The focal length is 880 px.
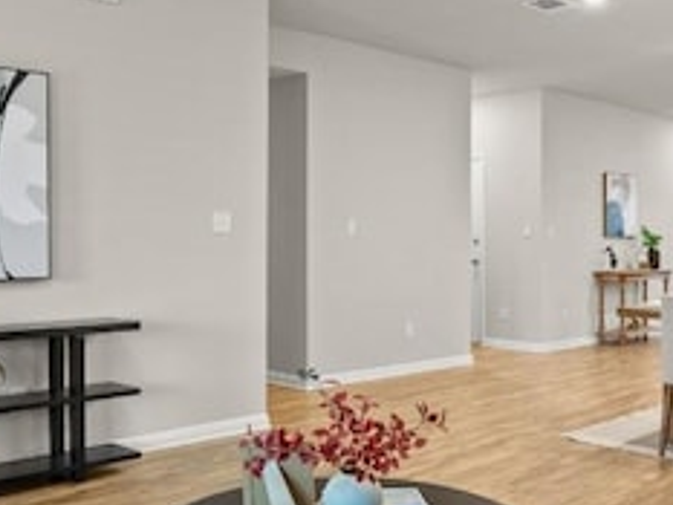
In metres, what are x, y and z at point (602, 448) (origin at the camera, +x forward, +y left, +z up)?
(4.84, -1.45, -1.07)

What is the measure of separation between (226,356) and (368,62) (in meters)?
2.99

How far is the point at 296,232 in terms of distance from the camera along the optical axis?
6711 mm

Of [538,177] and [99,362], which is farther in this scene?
[538,177]

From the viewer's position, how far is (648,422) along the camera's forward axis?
5.46m

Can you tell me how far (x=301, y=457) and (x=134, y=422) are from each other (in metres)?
2.85

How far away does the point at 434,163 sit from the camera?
7.64 meters

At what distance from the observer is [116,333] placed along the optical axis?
4591 mm

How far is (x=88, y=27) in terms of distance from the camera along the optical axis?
4.50 metres

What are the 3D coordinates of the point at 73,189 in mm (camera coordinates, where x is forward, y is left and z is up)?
(4470, 1342, 326)

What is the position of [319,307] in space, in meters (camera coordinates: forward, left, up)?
(6.72, 0.14, -0.41)

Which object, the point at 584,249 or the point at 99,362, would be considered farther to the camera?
the point at 584,249

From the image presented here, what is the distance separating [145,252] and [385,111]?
9.97 feet

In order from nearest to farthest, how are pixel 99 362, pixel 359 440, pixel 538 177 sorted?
pixel 359 440 → pixel 99 362 → pixel 538 177

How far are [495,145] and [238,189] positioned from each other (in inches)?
189

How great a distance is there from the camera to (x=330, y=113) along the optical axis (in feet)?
22.1

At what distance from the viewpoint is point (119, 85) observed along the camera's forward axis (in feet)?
15.2

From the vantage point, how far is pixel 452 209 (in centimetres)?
781

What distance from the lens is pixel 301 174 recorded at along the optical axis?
6623 millimetres

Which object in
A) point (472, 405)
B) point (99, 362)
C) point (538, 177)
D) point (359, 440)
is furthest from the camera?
point (538, 177)

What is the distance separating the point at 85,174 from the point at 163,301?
820 mm

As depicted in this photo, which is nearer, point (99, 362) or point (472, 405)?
point (99, 362)

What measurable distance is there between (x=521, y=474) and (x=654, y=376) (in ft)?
11.4
